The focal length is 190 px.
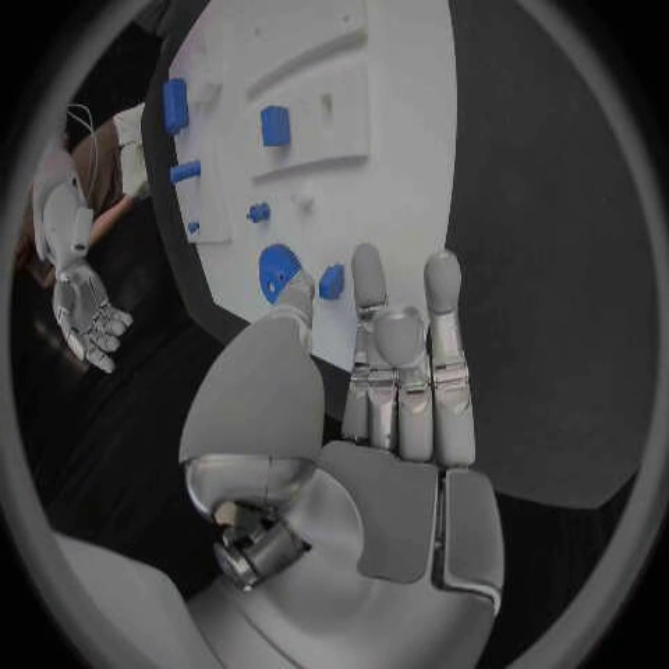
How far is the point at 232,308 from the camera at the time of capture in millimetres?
296

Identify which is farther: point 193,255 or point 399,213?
point 193,255

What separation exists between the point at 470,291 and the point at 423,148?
7.9 cm

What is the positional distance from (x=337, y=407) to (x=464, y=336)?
0.199 m

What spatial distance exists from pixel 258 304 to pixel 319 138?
0.186 metres

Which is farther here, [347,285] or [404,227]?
[347,285]

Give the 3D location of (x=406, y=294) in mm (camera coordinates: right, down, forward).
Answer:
(51, -23, 132)

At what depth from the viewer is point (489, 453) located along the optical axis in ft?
0.509

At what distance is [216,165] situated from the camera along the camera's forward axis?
151 mm

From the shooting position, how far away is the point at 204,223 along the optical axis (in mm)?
201

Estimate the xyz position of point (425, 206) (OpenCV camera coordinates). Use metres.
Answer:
(0.053, -0.061, 0.097)

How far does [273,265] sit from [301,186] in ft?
0.207

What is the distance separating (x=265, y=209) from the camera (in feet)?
0.493

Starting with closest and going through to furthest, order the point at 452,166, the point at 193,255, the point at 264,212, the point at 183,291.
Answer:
1. the point at 452,166
2. the point at 264,212
3. the point at 193,255
4. the point at 183,291

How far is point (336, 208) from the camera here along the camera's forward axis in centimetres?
12.5

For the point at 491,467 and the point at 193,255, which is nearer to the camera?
the point at 491,467

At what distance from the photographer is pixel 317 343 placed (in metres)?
0.211

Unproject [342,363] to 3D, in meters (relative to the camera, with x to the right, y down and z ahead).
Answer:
(0.005, 0.026, 0.203)

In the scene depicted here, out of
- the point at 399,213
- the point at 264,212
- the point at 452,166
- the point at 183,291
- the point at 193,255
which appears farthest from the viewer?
the point at 183,291

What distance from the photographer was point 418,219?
102mm

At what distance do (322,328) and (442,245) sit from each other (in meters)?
0.128

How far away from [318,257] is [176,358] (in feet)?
3.910

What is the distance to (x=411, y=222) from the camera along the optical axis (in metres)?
0.105
